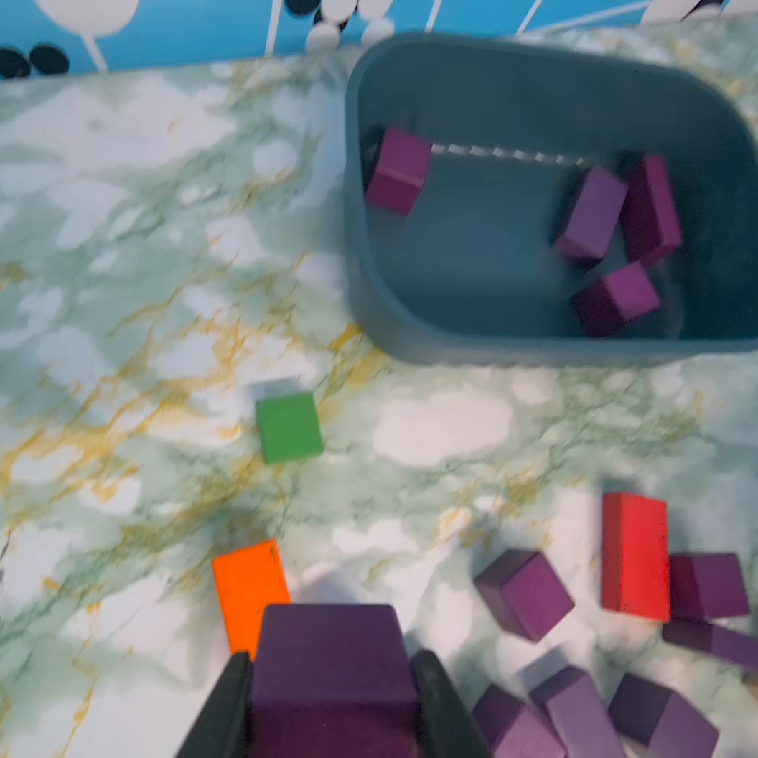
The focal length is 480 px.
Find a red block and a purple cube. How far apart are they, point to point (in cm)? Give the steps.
Red block: pixel (633, 515), depth: about 26.6 cm
Purple cube: pixel (331, 698), depth: about 7.0 cm
Offset in the image plane: about 17.0 cm
Depth offset = 26.6 - 7.0 = 19.6 cm
Total distance = sqrt(offset in the image plane^2 + depth offset^2) = sqrt(17.0^2 + 19.6^2) = 25.9 cm
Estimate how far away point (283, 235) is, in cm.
28.0
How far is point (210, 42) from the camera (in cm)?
30.2
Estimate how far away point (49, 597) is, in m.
0.218
